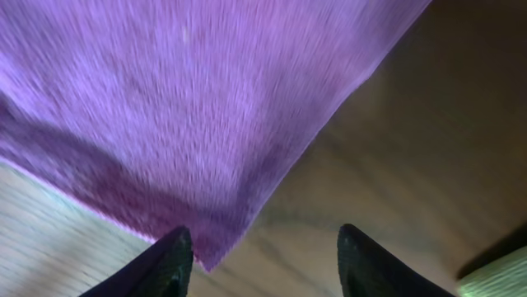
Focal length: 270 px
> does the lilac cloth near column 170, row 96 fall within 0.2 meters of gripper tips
yes
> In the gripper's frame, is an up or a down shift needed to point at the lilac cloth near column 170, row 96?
up
